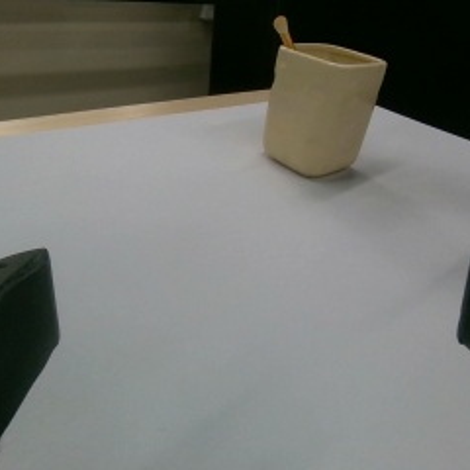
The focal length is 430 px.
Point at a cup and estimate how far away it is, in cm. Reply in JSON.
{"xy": [320, 108], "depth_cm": 38.0}
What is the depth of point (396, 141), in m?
0.540
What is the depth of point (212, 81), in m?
1.528
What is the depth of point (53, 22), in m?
1.372
